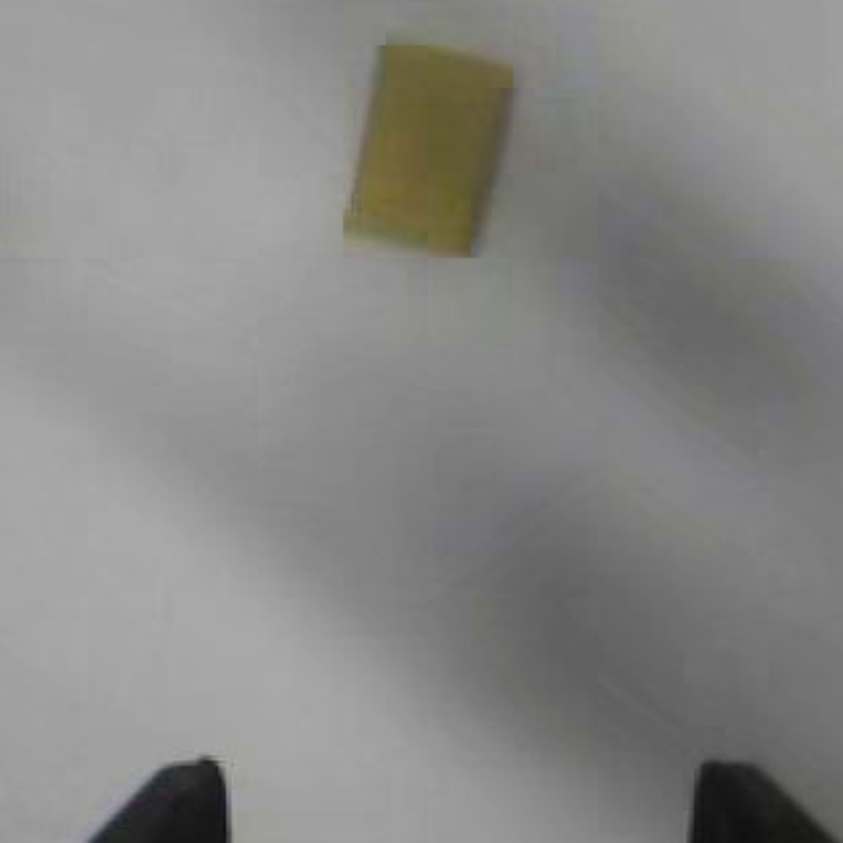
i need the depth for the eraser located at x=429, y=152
Looks like 21.8 cm.
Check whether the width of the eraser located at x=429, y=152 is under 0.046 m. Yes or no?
yes
